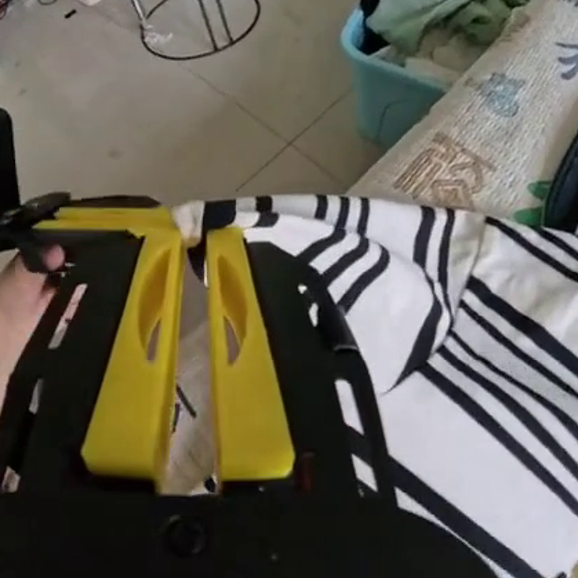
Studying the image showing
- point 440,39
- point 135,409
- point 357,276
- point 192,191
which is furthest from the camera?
point 192,191

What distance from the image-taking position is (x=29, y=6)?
1272 millimetres

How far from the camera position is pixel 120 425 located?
0.063 metres

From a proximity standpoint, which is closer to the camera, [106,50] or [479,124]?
[479,124]

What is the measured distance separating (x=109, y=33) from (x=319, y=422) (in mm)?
1610

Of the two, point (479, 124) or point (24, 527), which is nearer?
point (24, 527)

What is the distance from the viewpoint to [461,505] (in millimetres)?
240

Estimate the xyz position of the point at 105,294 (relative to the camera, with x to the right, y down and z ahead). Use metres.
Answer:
(-0.043, 0.002, 0.084)

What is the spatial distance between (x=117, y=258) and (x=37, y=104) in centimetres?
147.2

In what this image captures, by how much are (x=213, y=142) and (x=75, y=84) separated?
643 mm

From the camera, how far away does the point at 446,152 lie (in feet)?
1.248

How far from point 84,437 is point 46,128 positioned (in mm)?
1391

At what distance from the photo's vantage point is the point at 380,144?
92.4 cm

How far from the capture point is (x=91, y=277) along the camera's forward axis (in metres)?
0.087

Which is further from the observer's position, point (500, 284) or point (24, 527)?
point (500, 284)

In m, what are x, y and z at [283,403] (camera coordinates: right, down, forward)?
(0.000, 0.022, 0.073)

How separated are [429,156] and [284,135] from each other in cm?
66.5

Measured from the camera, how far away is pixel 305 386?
77 mm

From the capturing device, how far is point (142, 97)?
3.467ft

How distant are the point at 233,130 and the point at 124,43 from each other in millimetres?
638

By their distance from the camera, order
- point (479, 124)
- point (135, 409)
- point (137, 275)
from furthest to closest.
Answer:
point (479, 124), point (137, 275), point (135, 409)

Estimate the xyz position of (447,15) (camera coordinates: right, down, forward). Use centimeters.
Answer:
(34.8, -51.0, 63.2)

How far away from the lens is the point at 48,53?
3.824 feet
